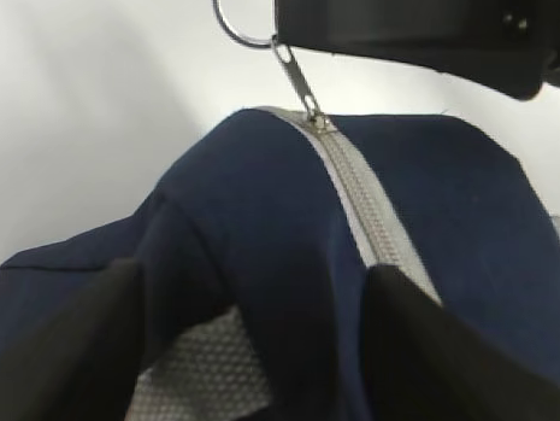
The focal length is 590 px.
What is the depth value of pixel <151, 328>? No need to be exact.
I'd estimate 12 cm.
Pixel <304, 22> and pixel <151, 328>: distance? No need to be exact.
It's about 9 cm.
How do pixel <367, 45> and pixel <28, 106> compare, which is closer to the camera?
Pixel <367, 45> is closer.
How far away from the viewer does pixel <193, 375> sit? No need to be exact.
About 12 cm from the camera.
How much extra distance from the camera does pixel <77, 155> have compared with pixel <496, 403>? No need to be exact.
25 cm farther.
